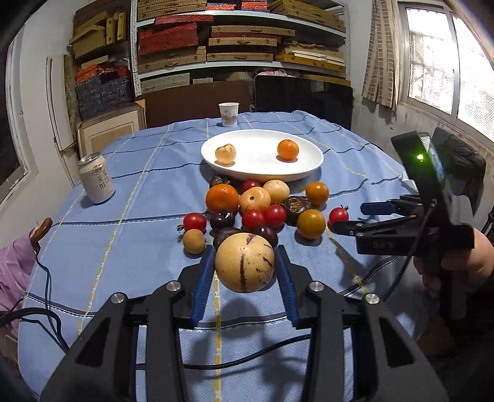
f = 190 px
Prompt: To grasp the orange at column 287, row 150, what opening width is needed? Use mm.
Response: 47 mm.

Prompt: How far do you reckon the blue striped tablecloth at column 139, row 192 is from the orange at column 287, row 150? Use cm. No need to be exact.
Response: 31 cm.

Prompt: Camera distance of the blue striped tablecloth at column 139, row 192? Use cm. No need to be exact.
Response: 33 cm.

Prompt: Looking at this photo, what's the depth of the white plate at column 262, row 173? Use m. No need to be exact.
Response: 0.29 m.

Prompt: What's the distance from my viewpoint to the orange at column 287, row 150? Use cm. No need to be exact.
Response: 38 cm.

